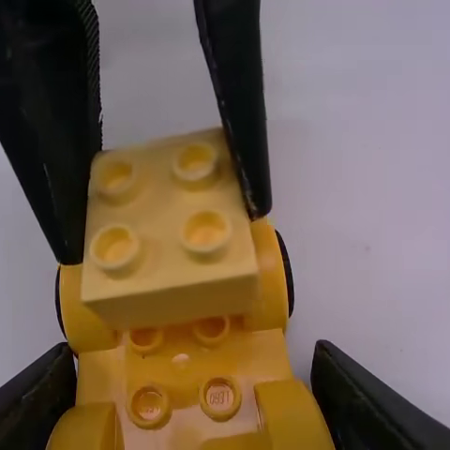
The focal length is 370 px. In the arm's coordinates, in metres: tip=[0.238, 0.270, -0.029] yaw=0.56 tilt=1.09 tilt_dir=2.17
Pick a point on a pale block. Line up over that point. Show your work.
Pale block: pixel (165, 211)
Spot straight below the gripper: (196, 364)
Offset right in the picture ≈ -0.004 m
Offset up in the picture ≈ 0.020 m
Picture right, in the arm's axes = (cos(yaw), sin(yaw)) = (cos(0.56), sin(0.56)) = (0.847, 0.531)
Picture up, in the arm's axes = (-sin(yaw), cos(yaw)) = (-0.531, 0.847)
Move = offset right * picture right + offset up * picture up = -0.004 * (0.847, 0.531) + 0.020 * (-0.531, 0.847) = (-0.014, 0.015) m
Target = tip + move = (0.238, 0.270) + (-0.014, 0.015) = (0.224, 0.285) m
Length of the move = sqrt((-0.014)^2 + 0.015^2) = 0.021 m
Lined up already (within 0.02 m)? 0.021 >= 0.02, so no
